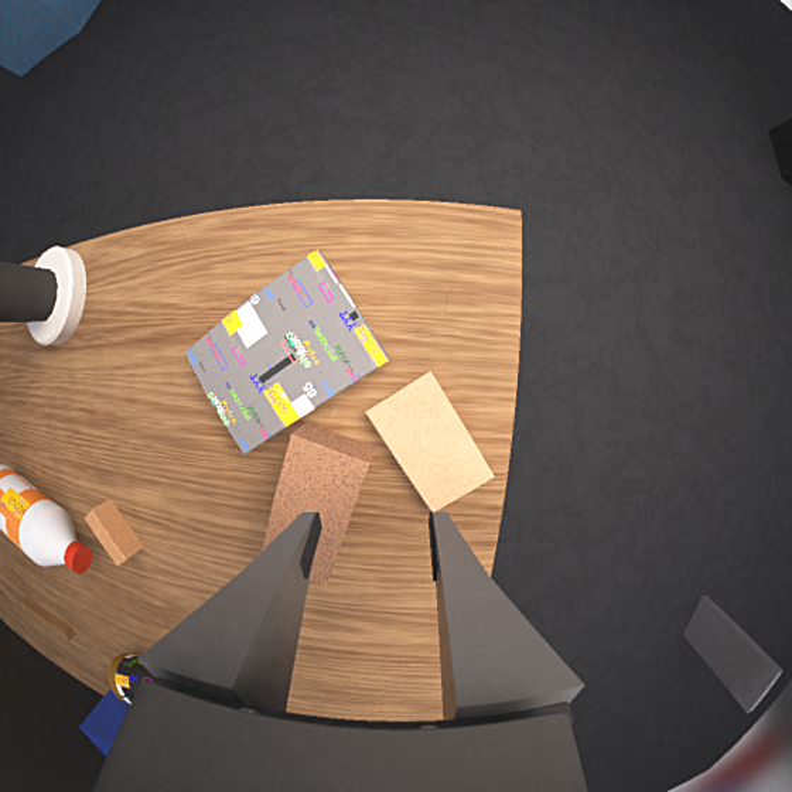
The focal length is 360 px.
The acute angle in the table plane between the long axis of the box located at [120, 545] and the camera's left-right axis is 55°.
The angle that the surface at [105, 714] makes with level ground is 90°.
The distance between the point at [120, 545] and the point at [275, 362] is 8.7 in.
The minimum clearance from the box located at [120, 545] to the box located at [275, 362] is 6.5 in.
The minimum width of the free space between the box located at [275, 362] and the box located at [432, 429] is 0.7 in.
